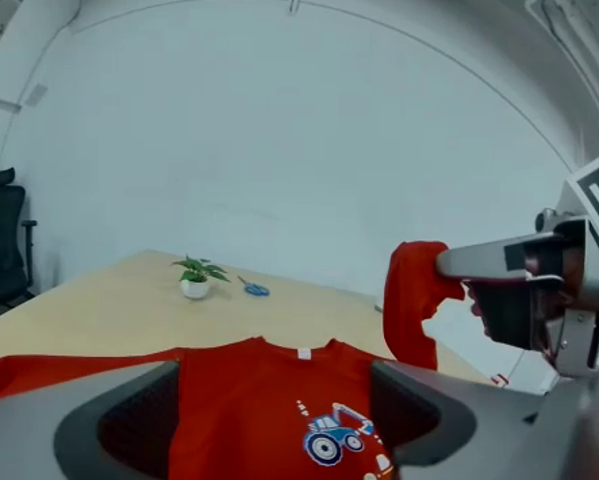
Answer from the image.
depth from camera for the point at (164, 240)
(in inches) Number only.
31.4
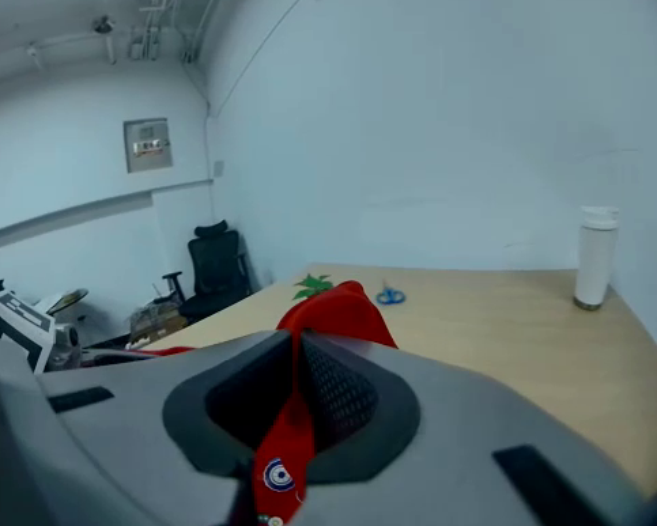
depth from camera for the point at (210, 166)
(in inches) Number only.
69.0
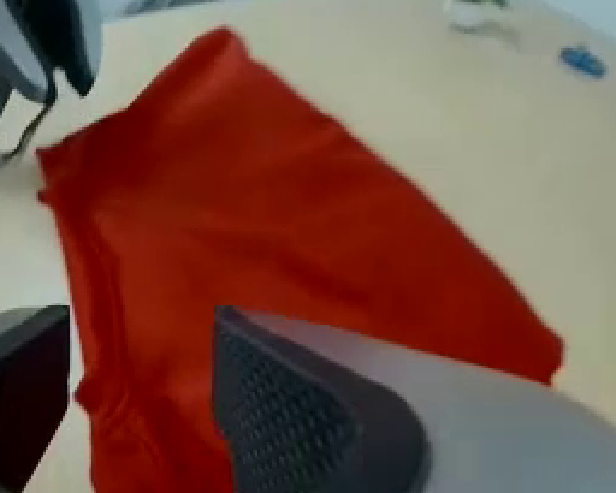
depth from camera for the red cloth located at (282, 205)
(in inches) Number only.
10.7
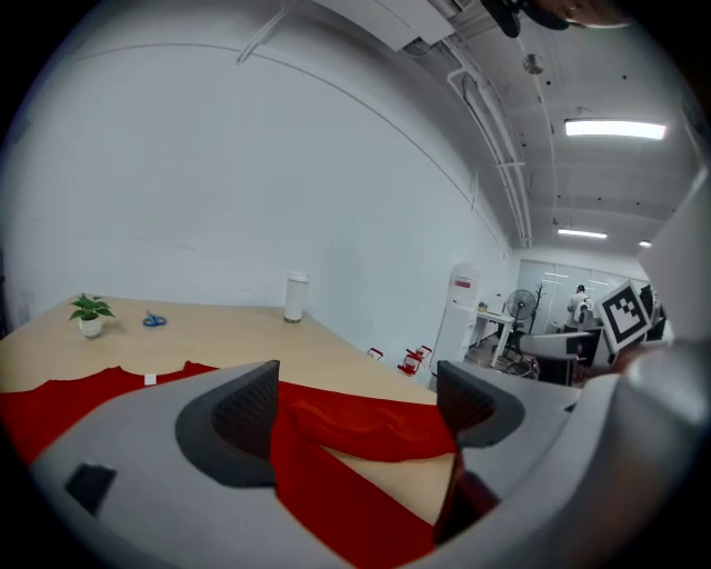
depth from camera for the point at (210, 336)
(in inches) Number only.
13.9
